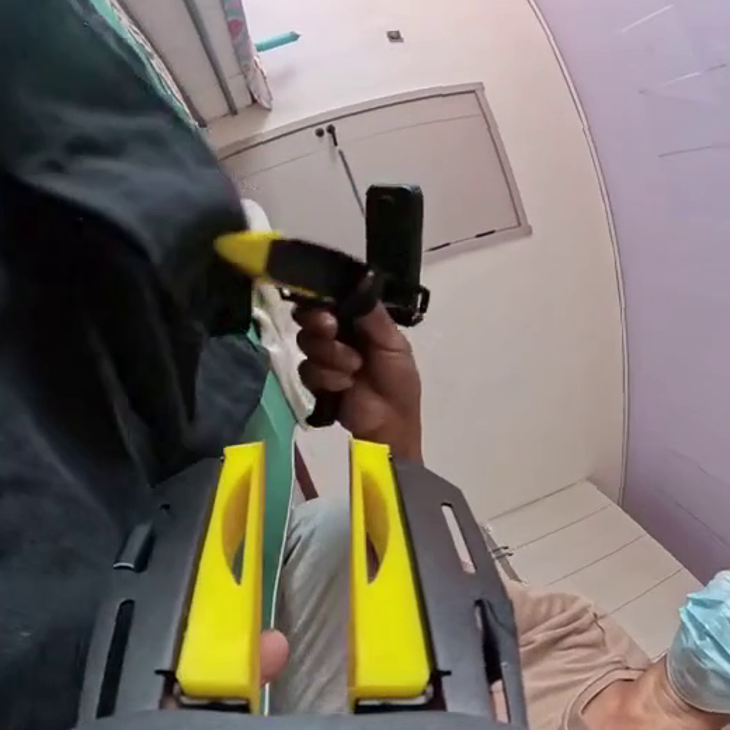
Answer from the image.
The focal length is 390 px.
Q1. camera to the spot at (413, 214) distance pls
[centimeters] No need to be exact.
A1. 30

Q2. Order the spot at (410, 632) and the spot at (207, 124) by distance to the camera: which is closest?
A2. spot at (410, 632)

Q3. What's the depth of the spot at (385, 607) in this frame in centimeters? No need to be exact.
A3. 7

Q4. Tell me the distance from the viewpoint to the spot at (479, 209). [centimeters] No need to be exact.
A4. 245

